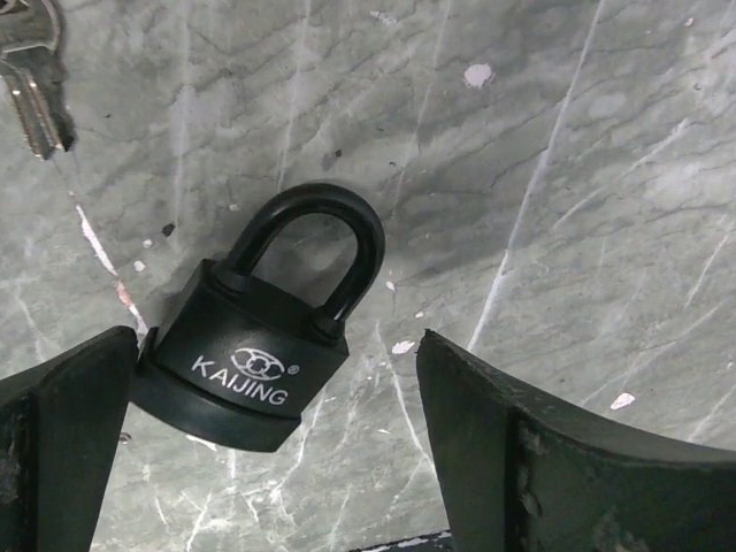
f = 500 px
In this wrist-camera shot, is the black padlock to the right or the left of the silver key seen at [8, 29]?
right

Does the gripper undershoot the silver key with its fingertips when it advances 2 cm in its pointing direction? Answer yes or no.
yes

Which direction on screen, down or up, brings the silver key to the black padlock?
down

